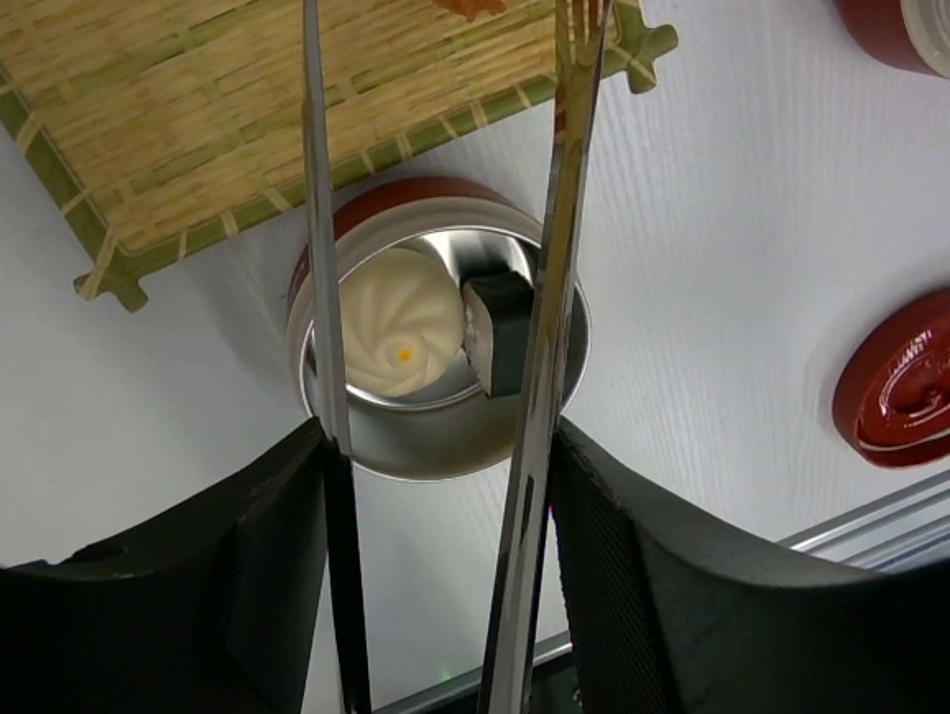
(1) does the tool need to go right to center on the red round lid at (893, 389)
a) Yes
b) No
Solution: a
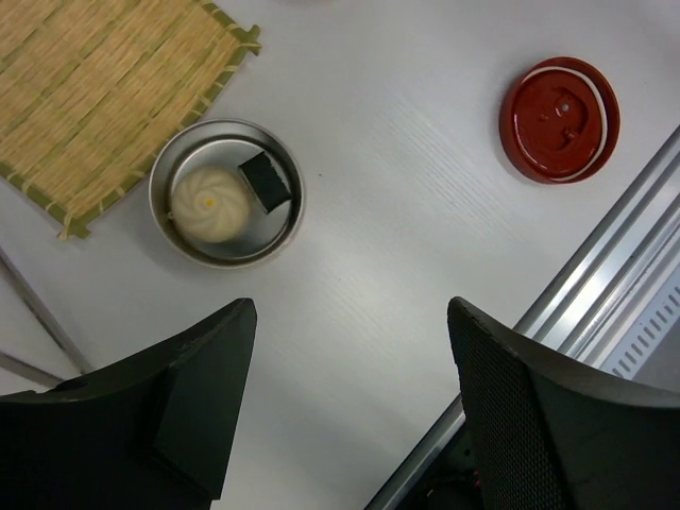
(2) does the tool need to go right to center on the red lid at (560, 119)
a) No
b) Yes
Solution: b
